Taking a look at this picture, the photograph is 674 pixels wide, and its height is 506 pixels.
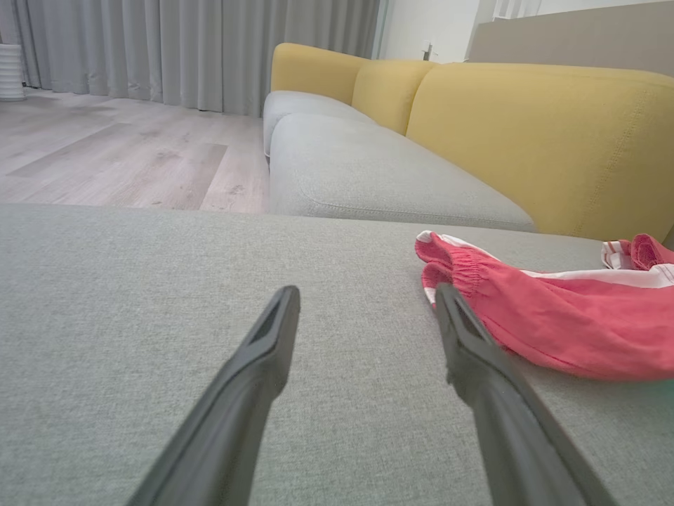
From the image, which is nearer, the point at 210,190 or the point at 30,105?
the point at 210,190

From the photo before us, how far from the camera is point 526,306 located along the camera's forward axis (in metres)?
0.222

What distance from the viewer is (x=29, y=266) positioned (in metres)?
0.265

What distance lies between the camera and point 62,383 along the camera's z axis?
7.06 inches

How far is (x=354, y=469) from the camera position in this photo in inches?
6.28

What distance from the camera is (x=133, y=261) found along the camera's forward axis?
0.937ft

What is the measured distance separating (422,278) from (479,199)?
1.714 feet

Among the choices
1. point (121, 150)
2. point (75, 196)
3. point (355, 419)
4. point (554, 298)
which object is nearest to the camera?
point (355, 419)

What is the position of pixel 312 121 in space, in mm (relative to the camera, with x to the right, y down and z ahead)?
(-89, -481, 1284)

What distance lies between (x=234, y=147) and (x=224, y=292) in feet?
7.046

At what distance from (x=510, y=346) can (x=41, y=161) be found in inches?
75.83

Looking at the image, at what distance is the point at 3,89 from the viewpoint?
93.59 inches

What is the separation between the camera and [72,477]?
5.62 inches

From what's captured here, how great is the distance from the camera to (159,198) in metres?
1.346

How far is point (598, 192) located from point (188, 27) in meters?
3.441

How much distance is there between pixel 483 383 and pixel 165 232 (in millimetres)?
341

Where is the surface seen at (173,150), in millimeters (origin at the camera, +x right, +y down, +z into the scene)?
(-891, -564, 1969)

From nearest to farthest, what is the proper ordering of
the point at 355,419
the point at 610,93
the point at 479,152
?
the point at 355,419 → the point at 610,93 → the point at 479,152

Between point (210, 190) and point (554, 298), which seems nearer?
point (554, 298)

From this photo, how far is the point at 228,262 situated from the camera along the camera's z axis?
0.300 metres

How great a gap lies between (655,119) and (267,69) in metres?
3.277

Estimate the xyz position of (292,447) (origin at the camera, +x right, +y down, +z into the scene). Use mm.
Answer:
(-22, 95, 165)

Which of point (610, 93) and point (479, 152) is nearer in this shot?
point (610, 93)
